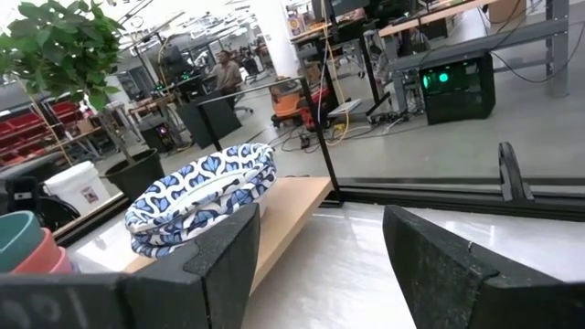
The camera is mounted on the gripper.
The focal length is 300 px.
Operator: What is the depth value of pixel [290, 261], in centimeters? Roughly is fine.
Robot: about 33 cm
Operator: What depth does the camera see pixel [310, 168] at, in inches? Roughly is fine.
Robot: about 101 in
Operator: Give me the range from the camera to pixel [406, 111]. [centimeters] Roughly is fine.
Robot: about 283 cm
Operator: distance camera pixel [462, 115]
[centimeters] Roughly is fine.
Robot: about 238 cm
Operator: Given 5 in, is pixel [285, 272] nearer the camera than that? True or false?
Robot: false
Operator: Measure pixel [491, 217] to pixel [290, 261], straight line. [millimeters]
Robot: about 214 mm
